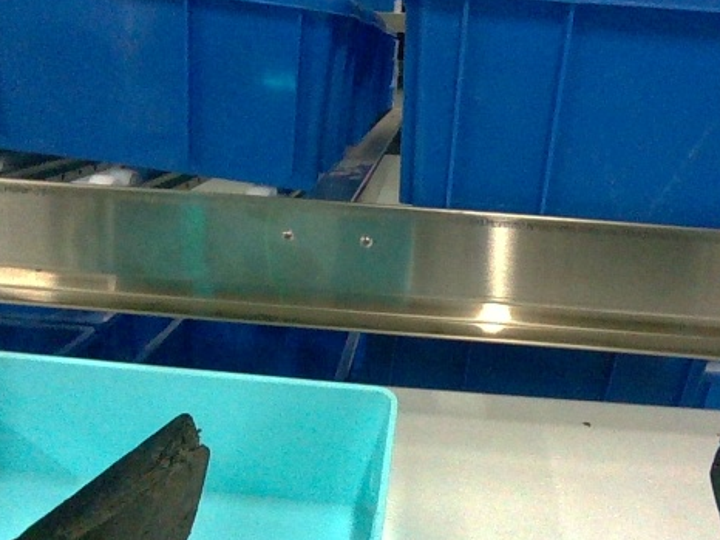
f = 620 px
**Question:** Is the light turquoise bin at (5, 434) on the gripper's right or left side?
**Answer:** Left

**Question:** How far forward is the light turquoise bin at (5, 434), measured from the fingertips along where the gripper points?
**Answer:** Approx. 22.7 centimeters

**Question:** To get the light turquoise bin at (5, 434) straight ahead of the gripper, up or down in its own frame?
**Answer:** Down

